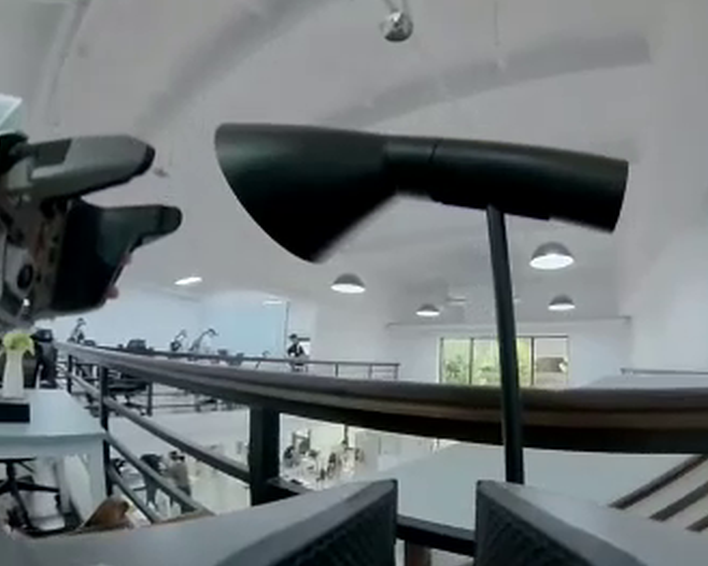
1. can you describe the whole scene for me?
the view is from an upper level of a bright, white-walled indoor space, looking over a dark railing toward another railed level and a window. a black lamp-like object on a thin pole fills the upper middle, with a dark mechanical claw at the left and two gripper jaws at the bottom. dome-shaped lights hang from the ceiling in the background.
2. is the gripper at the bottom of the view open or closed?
open
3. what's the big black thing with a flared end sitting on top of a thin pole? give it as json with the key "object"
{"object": "lamp head"}
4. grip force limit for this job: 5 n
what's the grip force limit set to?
5 n
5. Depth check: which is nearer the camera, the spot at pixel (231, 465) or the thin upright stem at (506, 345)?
the thin upright stem at (506, 345)
